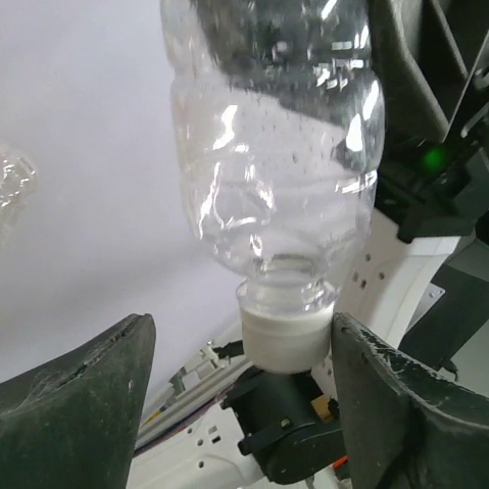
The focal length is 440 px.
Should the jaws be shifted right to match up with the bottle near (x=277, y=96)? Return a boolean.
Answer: True
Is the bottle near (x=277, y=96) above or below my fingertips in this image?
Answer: Above
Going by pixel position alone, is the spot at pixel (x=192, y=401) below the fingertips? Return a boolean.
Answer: True
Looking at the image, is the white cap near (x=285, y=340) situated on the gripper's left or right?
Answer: right
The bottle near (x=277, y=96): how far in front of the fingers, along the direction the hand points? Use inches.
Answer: 0.7
